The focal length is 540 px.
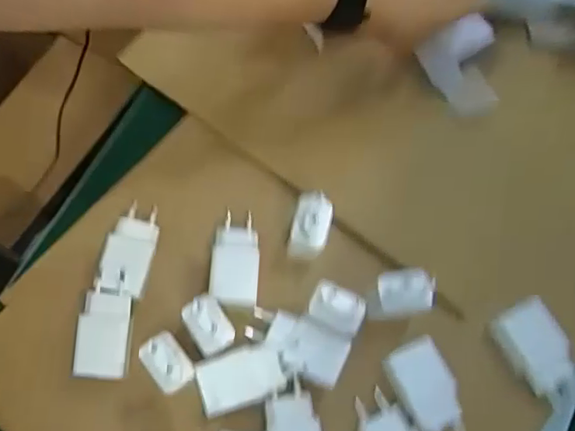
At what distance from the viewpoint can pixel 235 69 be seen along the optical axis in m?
0.505

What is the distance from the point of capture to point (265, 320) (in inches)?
16.95

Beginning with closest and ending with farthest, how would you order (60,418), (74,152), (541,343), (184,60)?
(60,418), (541,343), (184,60), (74,152)

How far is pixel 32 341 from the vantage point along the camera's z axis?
41.8 centimetres

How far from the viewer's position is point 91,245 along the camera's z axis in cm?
44.6

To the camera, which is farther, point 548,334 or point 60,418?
point 548,334

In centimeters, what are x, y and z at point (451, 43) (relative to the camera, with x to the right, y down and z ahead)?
(13.9, -14.7, 49.3)

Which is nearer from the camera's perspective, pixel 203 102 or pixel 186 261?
pixel 186 261

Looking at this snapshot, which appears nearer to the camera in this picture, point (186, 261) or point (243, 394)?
point (243, 394)

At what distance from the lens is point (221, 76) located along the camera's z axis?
0.507m

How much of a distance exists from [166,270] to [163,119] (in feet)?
0.473

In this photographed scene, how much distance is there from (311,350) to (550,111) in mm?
315

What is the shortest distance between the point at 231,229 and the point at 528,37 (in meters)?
0.339

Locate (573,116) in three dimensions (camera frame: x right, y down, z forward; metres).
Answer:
(0.260, -0.090, 0.532)

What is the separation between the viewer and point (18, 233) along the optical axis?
0.705m

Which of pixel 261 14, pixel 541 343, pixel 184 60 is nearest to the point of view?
pixel 261 14

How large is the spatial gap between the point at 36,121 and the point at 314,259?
840 mm

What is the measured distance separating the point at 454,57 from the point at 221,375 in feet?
1.105

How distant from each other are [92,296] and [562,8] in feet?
1.669

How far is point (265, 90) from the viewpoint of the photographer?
510 mm

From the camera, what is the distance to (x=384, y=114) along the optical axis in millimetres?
500

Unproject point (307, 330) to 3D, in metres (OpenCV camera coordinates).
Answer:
(0.015, 0.090, 0.426)

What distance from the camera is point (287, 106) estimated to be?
0.511 metres
